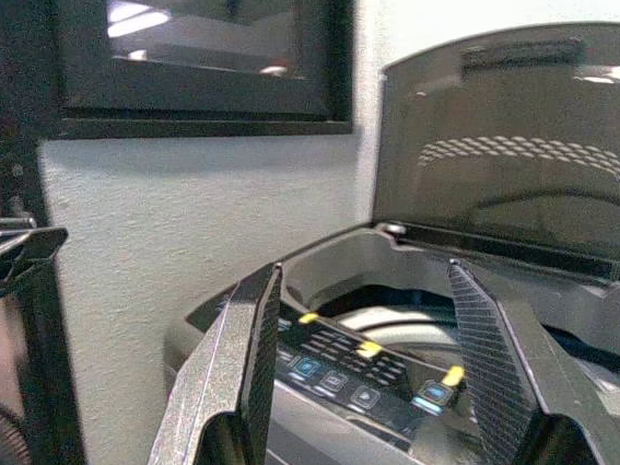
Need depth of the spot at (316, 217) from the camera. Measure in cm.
about 85.1 centimetres
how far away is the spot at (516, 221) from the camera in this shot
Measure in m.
about 0.584 metres
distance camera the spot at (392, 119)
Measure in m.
about 0.682 metres
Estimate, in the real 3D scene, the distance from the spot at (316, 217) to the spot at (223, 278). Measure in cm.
about 22.7 centimetres
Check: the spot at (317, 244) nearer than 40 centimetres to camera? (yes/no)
no
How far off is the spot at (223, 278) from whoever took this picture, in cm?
about 72.0 centimetres
